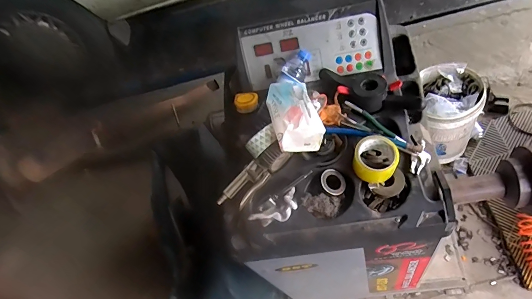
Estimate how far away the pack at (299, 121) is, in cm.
73.8
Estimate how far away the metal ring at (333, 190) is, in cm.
75.0
